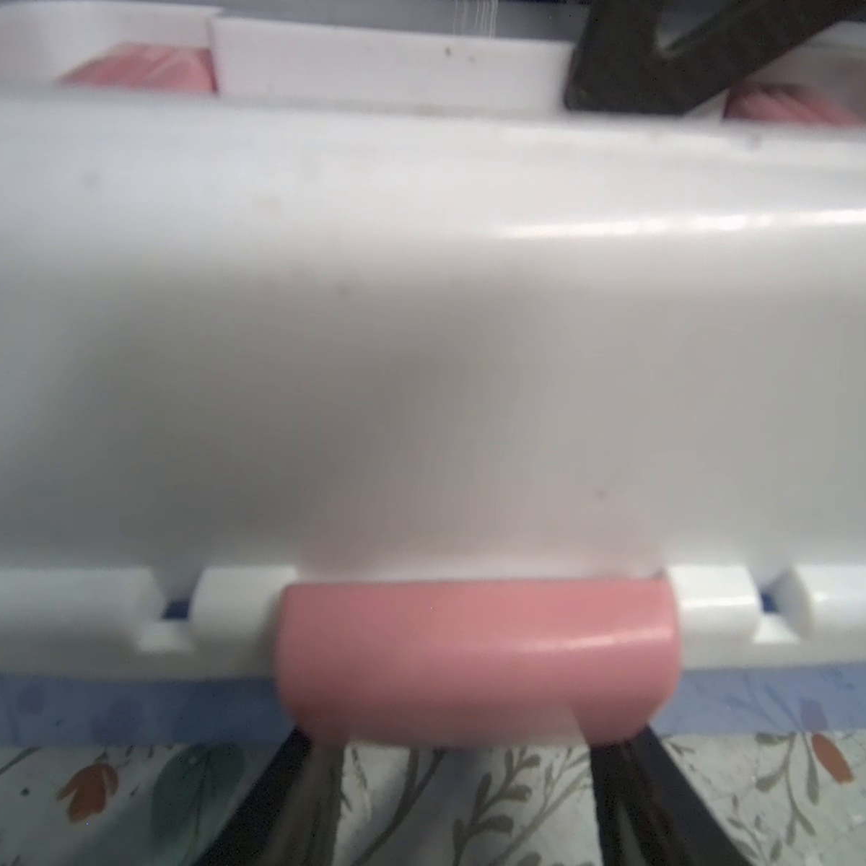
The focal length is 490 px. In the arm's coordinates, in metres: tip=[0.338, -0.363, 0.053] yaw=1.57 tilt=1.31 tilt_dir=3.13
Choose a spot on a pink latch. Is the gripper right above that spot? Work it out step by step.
Pink latch: pixel (453, 662)
Where the gripper would land: (462, 714)
Offset right in the picture: about -0.002 m
Offset up in the picture: about -0.010 m (as if seen from straight overhead; perspective puts the point's pixel above the landing spot)
Picture right, in the arm's axes = (cos(yaw), sin(yaw)) = (cos(1.57), sin(1.57)) = (0.001, 1.000)
Picture up, in the arm's axes = (-sin(yaw), cos(yaw)) = (-1.000, 0.001)
Move = offset right * picture right + offset up * picture up = -0.002 * (0.001, 1.000) + (-0.010) * (-1.000, 0.001) = (0.010, -0.002) m
Goal = tip + move = (0.338, -0.363) + (0.010, -0.002) = (0.348, -0.365) m
Length of the move = sqrt(0.010^2 + (-0.002)^2) = 0.010 m
Lined up (within 0.02 m)? 0.010 < 0.02, so yes
